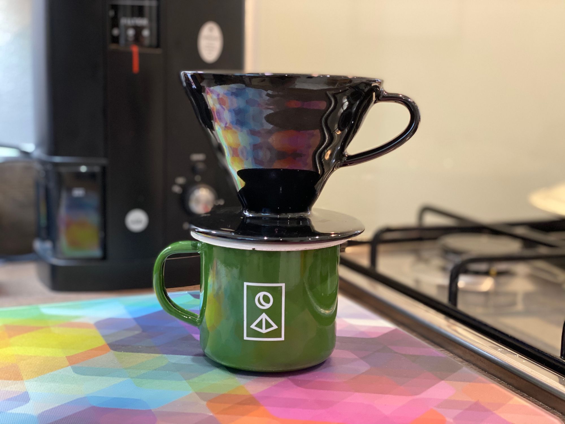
From the viewpoint of this photo, the green enamel mug is 515 mm away.
The nearer to the camera, of the black ceramic coffee dripper at (287, 131) and the stove burner at (479, 248), is the black ceramic coffee dripper.
From the viewpoint, point (382, 198) is farther than the dripper rim at (278, 74) by approximately 475 mm.
Out of point (82, 38) and the dripper handle at (396, 139), the one further from the camera is point (82, 38).
From the lens, the mug handle at (161, 282) is about 555 mm away.
